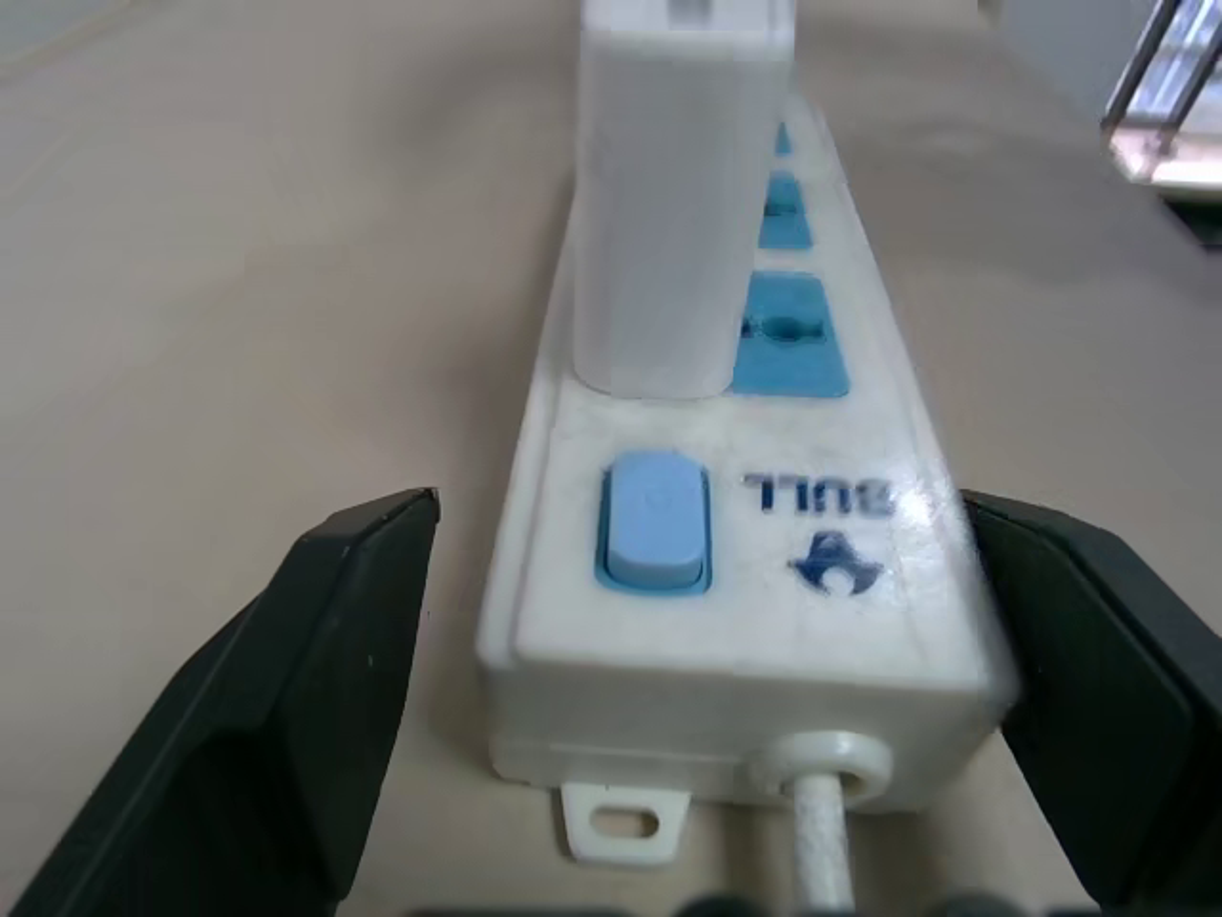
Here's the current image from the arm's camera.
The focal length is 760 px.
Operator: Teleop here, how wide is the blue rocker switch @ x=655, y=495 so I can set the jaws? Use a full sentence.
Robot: Measured across, the blue rocker switch @ x=655, y=495 comes to 1.2 centimeters.
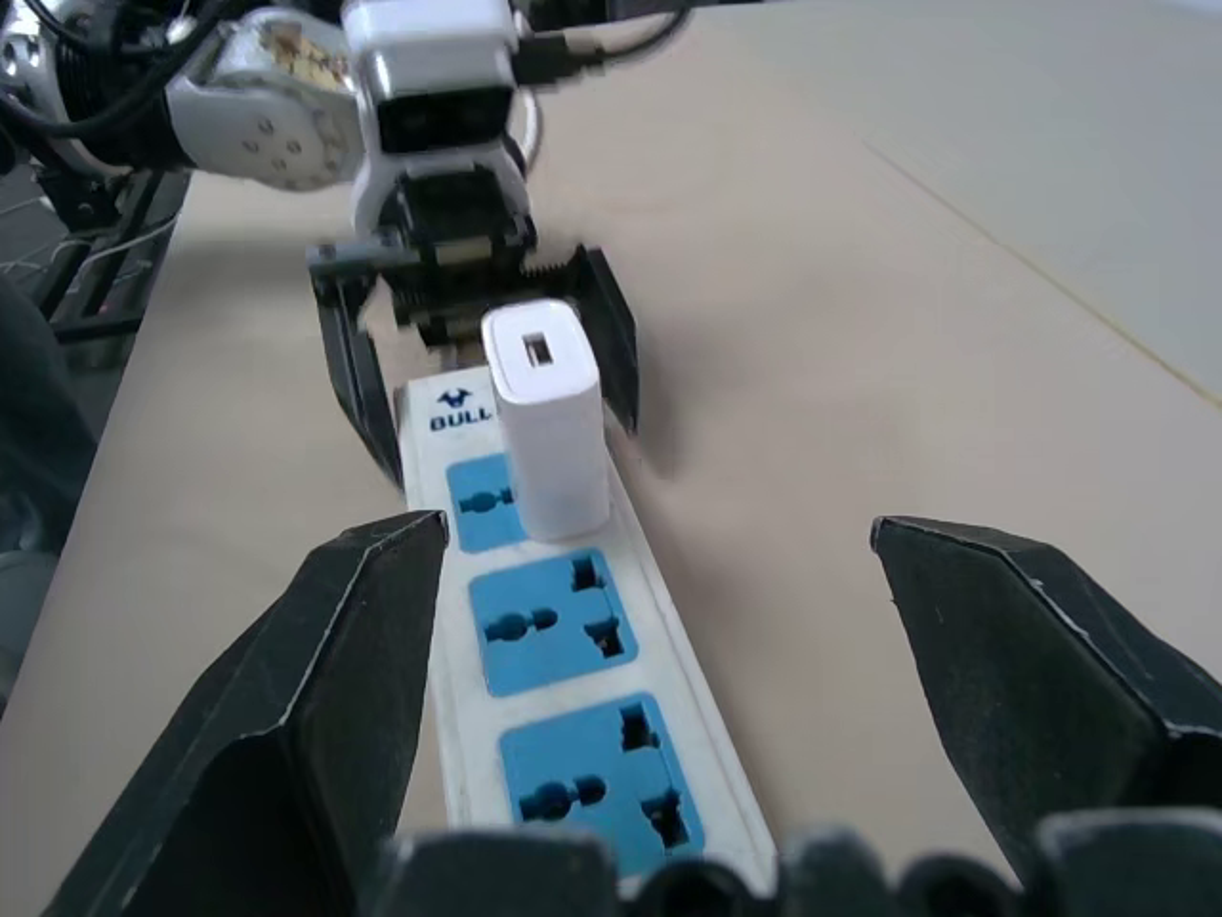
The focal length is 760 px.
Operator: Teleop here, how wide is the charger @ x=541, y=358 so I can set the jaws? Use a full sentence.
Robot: Measured across, the charger @ x=541, y=358 comes to 2.3 centimeters.
